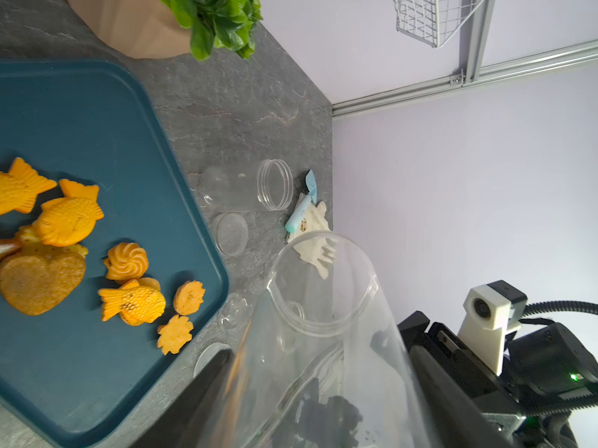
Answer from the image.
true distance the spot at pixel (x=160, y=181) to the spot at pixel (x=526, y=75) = 84.6 cm
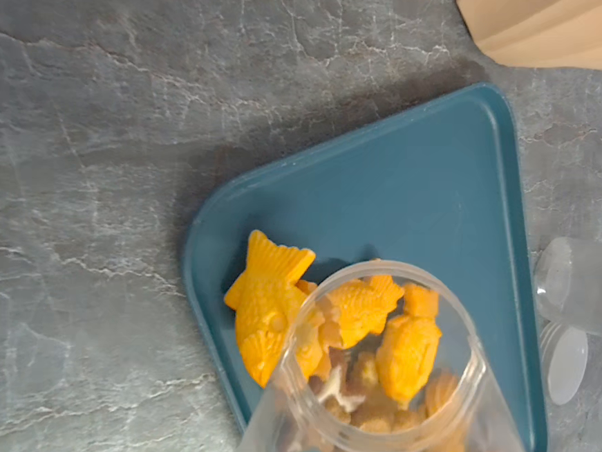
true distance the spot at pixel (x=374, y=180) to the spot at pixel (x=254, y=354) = 10.4 cm
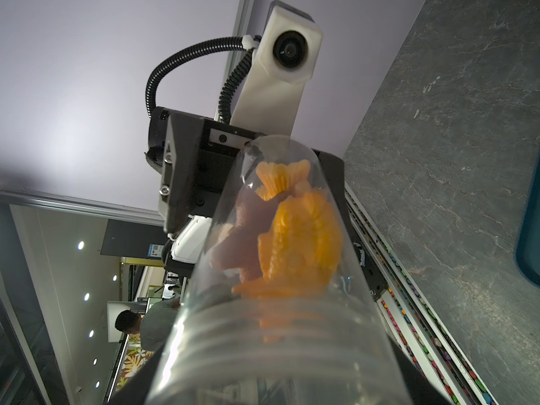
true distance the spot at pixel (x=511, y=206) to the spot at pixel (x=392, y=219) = 19.8 cm
